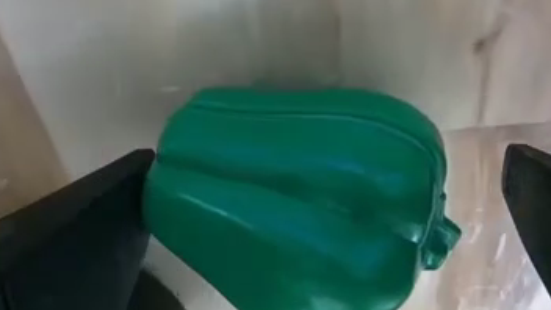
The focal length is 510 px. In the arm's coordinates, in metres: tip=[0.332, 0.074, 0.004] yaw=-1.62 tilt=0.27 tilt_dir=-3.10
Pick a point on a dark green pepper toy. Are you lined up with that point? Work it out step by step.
Dark green pepper toy: at (296, 183)
Where the gripper would land: (328, 170)
Offset right in the picture ≈ -0.008 m
Offset up in the picture ≈ 0.013 m (measured in the arm's xy plane; from this camera angle, the point appears below the landing spot)
Picture right, in the arm's axes = (cos(yaw), sin(yaw)) = (cos(-1.62), sin(-1.62)) = (-0.049, -0.999)
Picture up, in the arm's axes = (-sin(yaw), cos(yaw)) = (0.999, -0.049)
Move = offset right × picture right + offset up × picture up = -0.008 × (-0.049, -0.999) + 0.013 × (0.999, -0.049) = (0.013, 0.007) m
New position = tip + move = (0.332, 0.074) + (0.013, 0.007) = (0.345, 0.081) m
Length of the move = √(0.013² + 0.007²) = 0.015 m
Lined up (within 0.02 m)? 0.015 < 0.02, so yes
